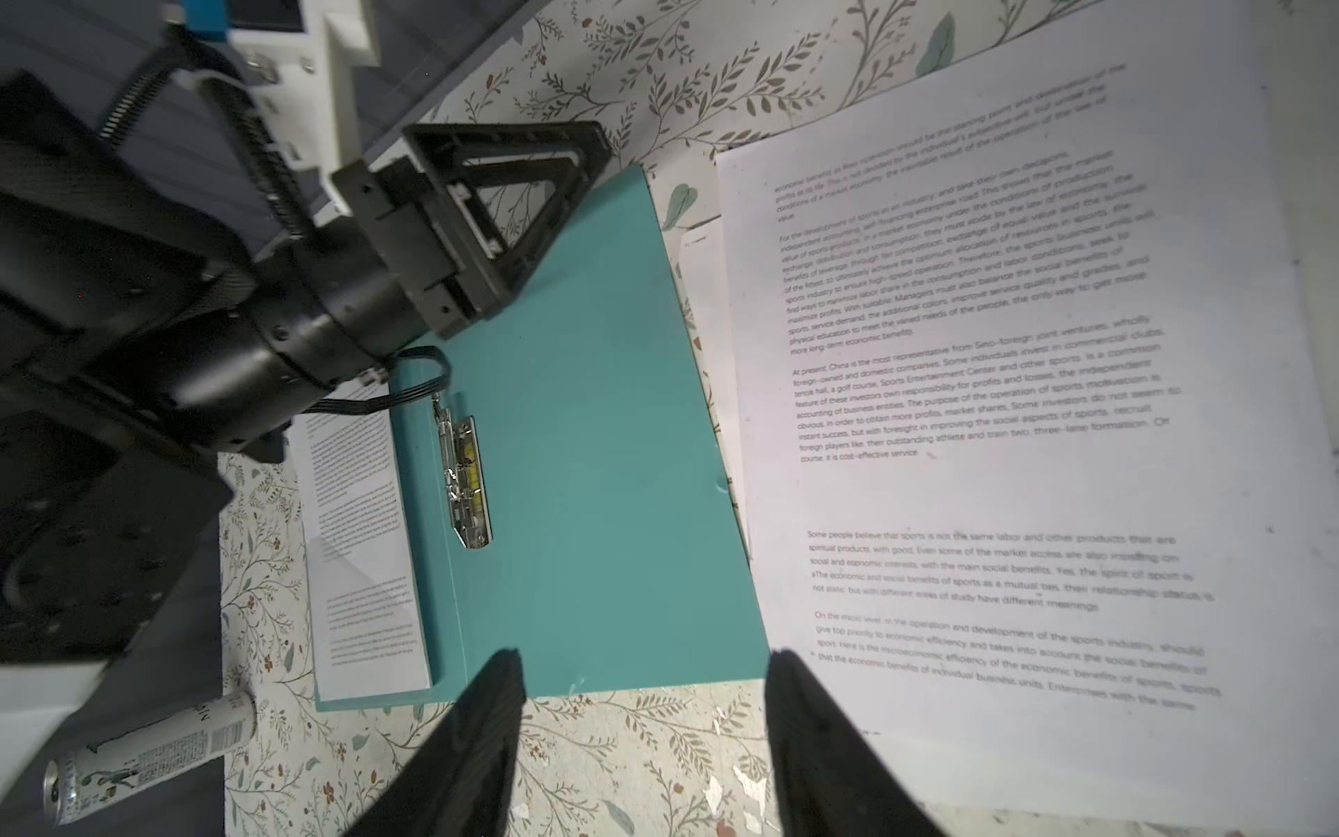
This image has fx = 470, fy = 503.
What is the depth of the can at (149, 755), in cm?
45.4
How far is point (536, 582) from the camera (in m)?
0.343
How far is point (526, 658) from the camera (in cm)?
34.2
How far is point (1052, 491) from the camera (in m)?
0.201
